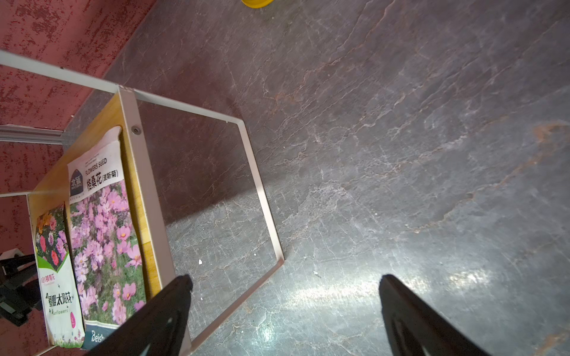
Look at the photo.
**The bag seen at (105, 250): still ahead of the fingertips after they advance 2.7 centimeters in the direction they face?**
yes

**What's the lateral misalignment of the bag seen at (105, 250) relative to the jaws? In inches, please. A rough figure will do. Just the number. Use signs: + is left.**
+6

